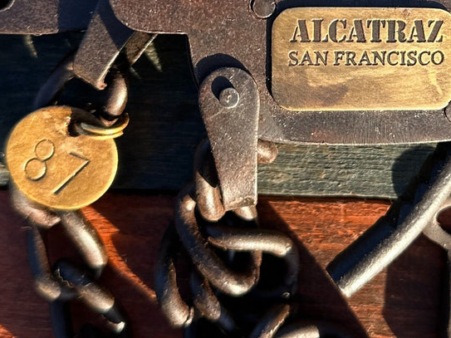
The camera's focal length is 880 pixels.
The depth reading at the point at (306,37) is 237 mm.
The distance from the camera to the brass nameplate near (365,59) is 238 mm.
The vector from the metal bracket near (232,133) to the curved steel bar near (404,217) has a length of 56 mm.
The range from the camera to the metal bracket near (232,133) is 236 mm.
